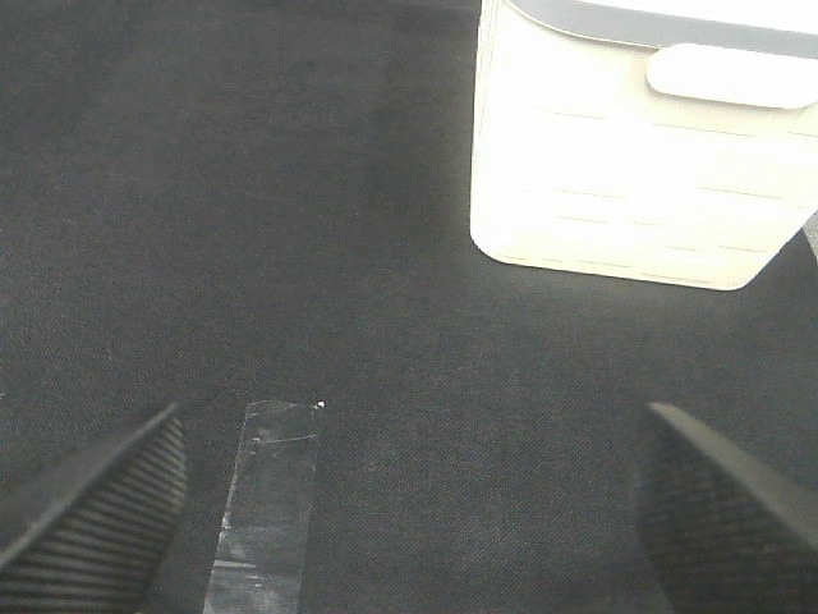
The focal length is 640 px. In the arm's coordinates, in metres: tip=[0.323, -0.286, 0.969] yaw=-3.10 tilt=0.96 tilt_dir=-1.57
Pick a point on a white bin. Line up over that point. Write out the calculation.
White bin: pixel (638, 154)
Spot straight below the gripper: below the image
Error right in the image ≈ 0.145 m
Error up in the image ≈ 0.226 m
Image right, in the arm's axes = (cos(yaw), sin(yaw)) = (cos(-3.10), sin(-3.10)) = (-0.999, -0.042)
Image up, in the arm's axes = (-sin(yaw), cos(yaw)) = (0.042, -0.999)
Move = error right × image right + error up × image up = 0.145 × (-0.999, -0.042) + 0.226 × (0.042, -0.999) = (-0.135, -0.232) m
Target = tip + move = (0.323, -0.286) + (-0.135, -0.232) = (0.188, -0.518) m
Distance to move = √((-0.135)² + (-0.232)²) = 0.268 m
Lined up already (within 0.02 m)? 0.268 ≥ 0.02, so no
